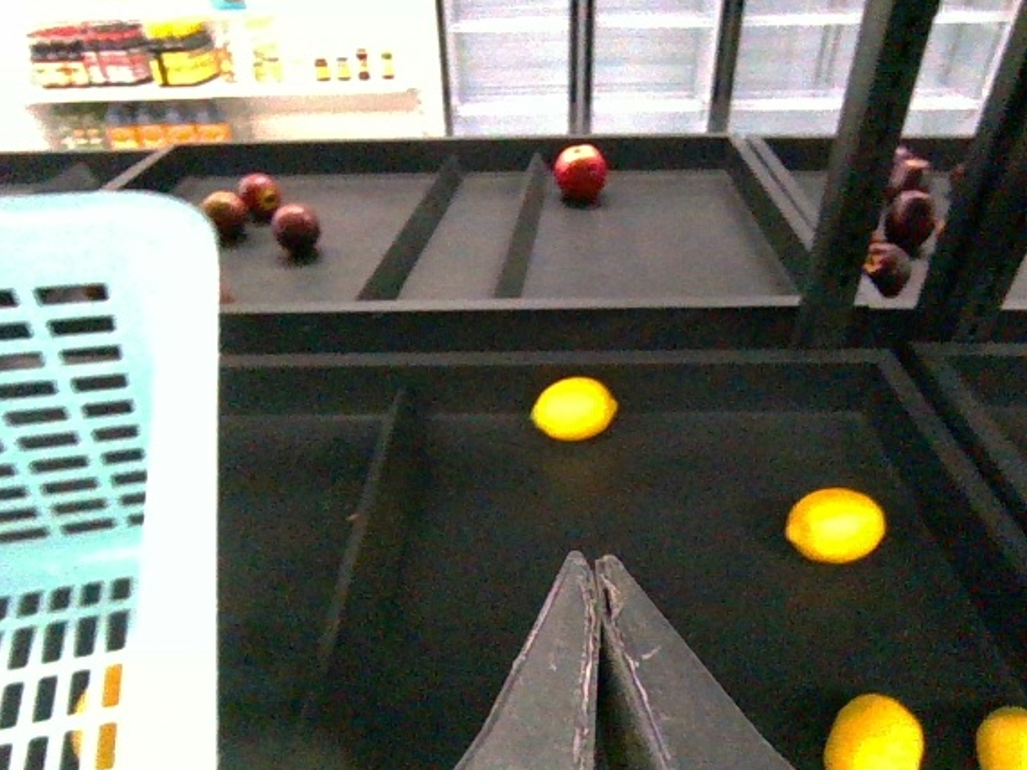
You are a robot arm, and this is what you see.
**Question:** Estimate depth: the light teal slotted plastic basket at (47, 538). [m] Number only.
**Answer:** 0.352

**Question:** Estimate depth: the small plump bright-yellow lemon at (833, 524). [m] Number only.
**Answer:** 0.613

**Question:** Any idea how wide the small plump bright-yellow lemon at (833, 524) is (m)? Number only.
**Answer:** 0.084

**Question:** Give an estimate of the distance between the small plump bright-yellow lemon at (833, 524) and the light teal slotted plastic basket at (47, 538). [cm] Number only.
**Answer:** 56.4

